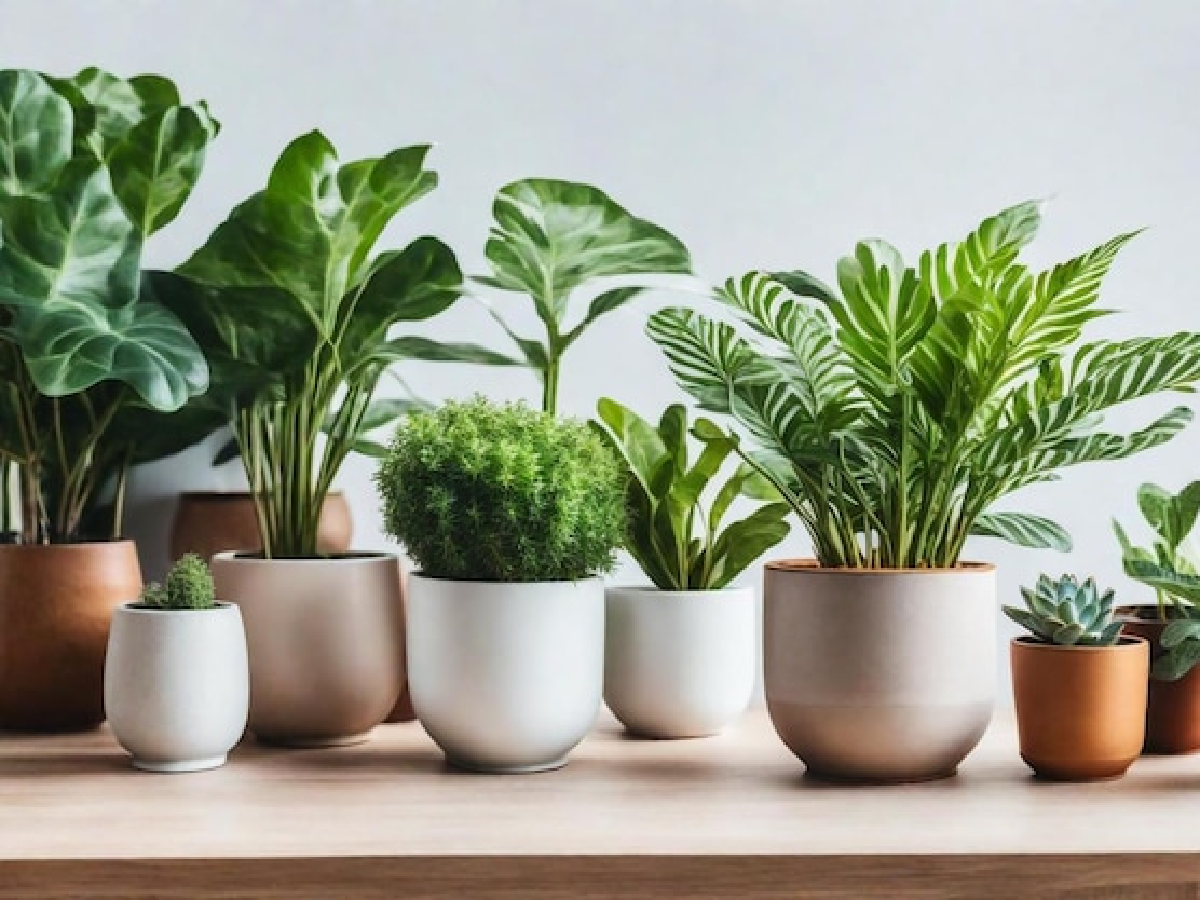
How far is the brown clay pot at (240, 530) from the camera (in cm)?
141.6
